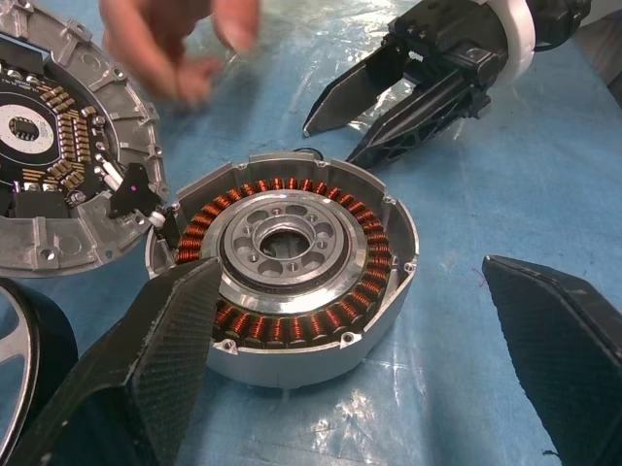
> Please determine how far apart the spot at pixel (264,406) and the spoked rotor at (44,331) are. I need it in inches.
2.7
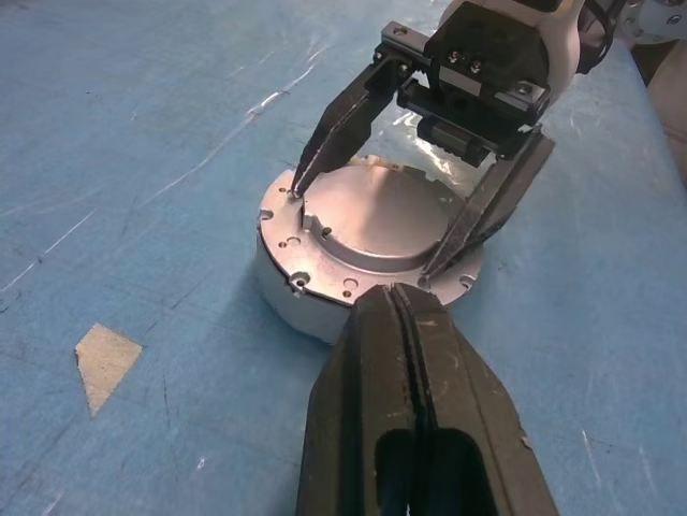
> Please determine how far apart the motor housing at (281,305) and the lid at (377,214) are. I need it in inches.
2.0
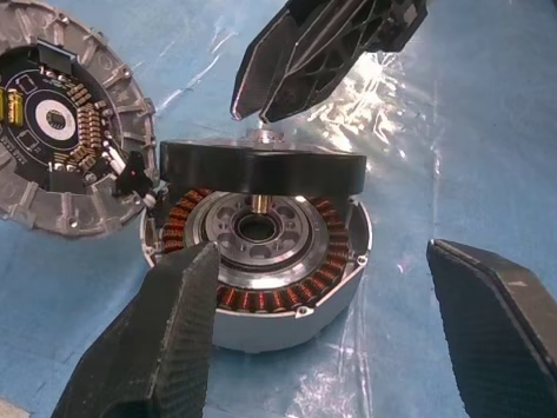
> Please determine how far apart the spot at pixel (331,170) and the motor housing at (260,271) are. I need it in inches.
1.9
